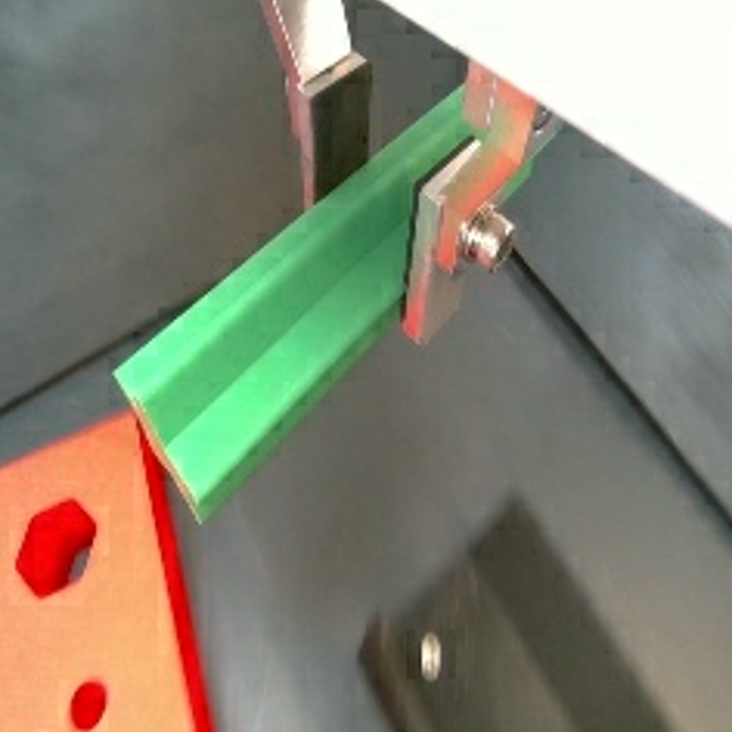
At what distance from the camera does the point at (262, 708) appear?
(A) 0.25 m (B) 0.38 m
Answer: A
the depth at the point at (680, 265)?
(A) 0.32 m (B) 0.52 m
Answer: A
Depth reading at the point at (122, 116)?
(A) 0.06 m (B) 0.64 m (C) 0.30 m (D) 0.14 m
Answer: C
